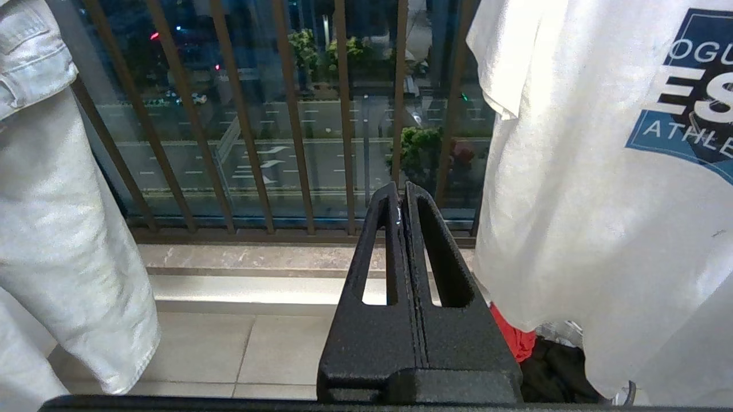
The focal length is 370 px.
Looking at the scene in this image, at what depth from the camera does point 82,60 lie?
87.5 centimetres

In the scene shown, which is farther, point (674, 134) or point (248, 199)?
point (248, 199)

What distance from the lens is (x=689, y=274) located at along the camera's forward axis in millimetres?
414

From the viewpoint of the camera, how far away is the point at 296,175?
1064 millimetres

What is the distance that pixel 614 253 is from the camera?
46.8 cm

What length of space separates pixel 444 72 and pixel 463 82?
52 millimetres

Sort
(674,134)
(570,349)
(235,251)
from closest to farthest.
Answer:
(674,134) < (570,349) < (235,251)

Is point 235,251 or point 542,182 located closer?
point 542,182

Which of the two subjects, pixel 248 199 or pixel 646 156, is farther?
pixel 248 199

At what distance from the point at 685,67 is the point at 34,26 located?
2.410 feet

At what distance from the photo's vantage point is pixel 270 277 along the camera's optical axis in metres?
1.167

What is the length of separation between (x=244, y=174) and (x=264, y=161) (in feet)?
0.269

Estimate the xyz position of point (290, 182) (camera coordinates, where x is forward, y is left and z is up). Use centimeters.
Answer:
(108.0, 22.7, 7.5)

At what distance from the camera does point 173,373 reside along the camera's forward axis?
112.2cm

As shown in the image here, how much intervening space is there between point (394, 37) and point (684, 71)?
58.2 cm

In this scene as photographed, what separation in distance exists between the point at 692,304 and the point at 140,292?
2.914 ft

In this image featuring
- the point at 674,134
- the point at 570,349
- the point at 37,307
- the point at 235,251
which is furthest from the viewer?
the point at 235,251

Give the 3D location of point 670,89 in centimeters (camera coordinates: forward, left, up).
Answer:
(35.6, -29.1, 11.4)

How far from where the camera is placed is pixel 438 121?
937 mm

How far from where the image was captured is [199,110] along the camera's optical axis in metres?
0.941

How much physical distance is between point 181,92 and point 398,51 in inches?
21.14

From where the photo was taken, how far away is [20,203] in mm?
516

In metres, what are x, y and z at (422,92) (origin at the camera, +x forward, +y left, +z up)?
(0.892, -0.129, 0.278)
